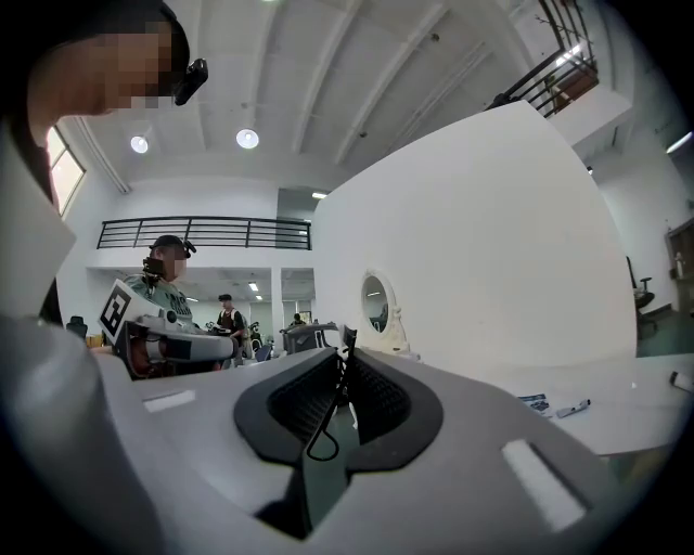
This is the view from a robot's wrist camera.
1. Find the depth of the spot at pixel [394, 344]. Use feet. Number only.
4.1
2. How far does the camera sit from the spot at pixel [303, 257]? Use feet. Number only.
12.4
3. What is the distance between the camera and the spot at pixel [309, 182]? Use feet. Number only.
14.6
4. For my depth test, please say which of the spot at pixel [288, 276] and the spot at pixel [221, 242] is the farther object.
spot at pixel [288, 276]
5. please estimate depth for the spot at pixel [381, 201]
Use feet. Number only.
5.0
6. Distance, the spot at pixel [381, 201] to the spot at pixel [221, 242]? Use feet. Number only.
11.7
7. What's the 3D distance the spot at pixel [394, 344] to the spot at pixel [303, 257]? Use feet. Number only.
10.0
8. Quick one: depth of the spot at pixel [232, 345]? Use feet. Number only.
0.5
